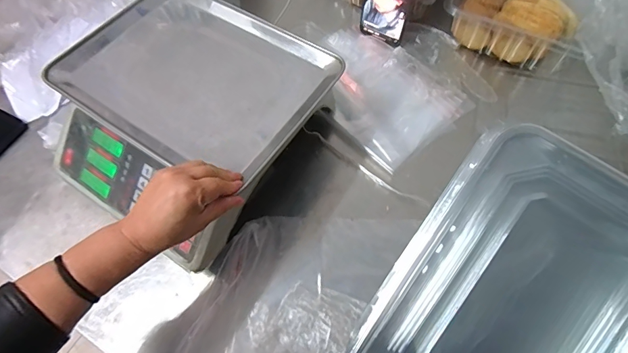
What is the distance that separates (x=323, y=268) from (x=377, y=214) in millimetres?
105

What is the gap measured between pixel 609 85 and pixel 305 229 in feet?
1.37

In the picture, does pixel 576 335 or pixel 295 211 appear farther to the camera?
pixel 295 211

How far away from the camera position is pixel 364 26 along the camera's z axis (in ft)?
2.17

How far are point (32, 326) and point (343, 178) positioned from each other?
1.240 feet

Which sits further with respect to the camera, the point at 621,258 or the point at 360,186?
the point at 360,186

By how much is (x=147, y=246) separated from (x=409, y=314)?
235 mm

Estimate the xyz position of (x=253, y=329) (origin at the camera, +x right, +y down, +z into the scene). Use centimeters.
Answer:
(-6.9, 18.0, 47.7)

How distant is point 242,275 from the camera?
0.51 m

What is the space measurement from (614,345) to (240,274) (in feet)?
1.26

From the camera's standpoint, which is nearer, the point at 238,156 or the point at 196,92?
the point at 238,156

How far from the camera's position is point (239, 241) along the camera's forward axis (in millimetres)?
524

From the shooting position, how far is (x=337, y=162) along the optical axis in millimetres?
585

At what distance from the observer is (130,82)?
1.698 ft

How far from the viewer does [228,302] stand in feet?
1.62

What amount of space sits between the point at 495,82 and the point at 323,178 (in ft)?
1.22

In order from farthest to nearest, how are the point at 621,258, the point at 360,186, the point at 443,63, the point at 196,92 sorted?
the point at 443,63, the point at 360,186, the point at 196,92, the point at 621,258

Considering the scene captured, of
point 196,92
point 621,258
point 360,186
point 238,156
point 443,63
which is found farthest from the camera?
point 443,63

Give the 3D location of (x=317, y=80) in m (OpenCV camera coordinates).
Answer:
(0.005, -0.123, 0.491)

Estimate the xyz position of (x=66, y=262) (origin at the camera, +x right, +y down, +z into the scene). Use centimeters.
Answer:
(-20.6, 7.1, 34.5)

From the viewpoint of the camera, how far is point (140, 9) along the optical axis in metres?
0.57

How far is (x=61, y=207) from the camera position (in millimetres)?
587

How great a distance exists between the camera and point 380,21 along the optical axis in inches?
25.34
